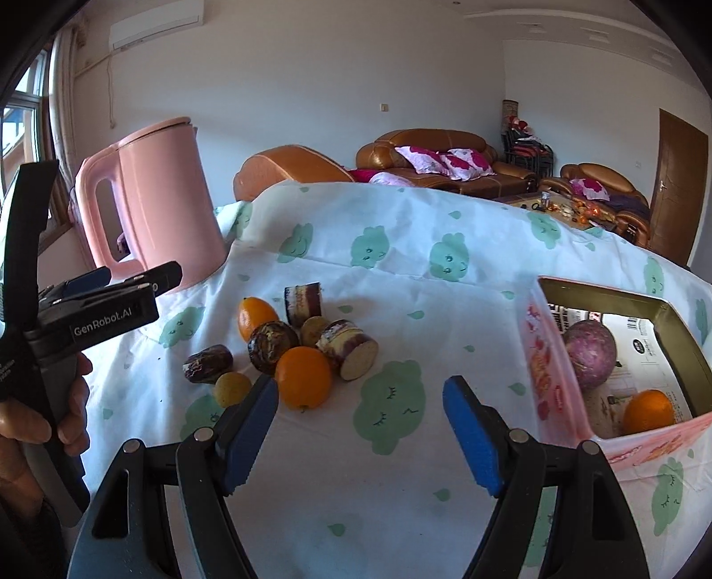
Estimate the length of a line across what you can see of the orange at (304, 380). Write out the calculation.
Real size ≈ 3.9 cm
Opposite edges: (295, 347), (312, 408)
Apparent size = √((312 - 295)² + (408 - 347)²) = 63 px
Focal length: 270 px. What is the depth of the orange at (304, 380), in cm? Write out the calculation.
Distance from the camera = focal length · real size / apparent size = 270 · 3.9 / 63 = 16.7 cm
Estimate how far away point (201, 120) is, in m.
1.499
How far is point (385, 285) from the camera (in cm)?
26.7
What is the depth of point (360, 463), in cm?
13.3
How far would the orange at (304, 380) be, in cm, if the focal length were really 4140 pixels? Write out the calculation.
Distance from the camera = focal length · real size / apparent size = 4140 · 3.9 / 63 = 256.3 cm
